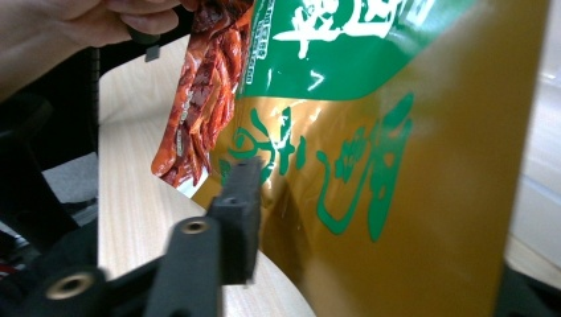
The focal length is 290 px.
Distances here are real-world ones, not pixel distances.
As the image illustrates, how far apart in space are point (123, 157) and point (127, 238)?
0.10 meters

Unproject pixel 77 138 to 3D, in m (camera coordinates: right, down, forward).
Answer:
(-0.722, -0.072, 1.017)

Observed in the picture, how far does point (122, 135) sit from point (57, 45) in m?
0.10

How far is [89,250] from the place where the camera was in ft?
0.98

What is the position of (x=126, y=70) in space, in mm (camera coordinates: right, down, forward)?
(-226, -129, 421)

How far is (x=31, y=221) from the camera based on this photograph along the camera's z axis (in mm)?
379

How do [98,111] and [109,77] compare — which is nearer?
[98,111]

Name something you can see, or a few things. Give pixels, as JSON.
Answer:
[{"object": "bag", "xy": [397, 165]}]

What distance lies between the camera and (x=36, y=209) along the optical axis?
37.6 centimetres

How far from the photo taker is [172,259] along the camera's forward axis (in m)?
0.06

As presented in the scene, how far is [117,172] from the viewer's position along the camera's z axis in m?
0.27

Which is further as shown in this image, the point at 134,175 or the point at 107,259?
the point at 134,175

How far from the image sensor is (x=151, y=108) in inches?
13.05

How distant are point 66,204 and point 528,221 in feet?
4.75

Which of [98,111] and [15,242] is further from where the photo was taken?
[15,242]

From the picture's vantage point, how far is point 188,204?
0.727 feet

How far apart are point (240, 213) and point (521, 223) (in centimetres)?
14.8

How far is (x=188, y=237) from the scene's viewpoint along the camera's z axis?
67 millimetres
